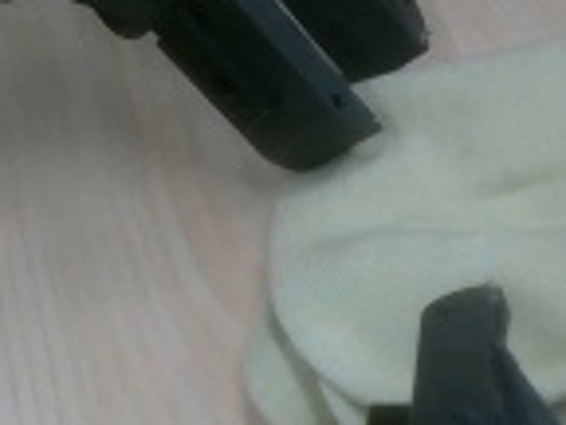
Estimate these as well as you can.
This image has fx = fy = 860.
Pick the farther one: pixel column 41, row 76 or pixel column 288, row 391. pixel column 41, row 76
Is it pixel column 25, row 253 or pixel column 367, row 210 that's farther from the camera? pixel column 25, row 253
Need depth of pixel column 226, row 92 from the camera. 0.176 metres
What's the depth of pixel column 367, row 49 in this frame? 0.195 metres
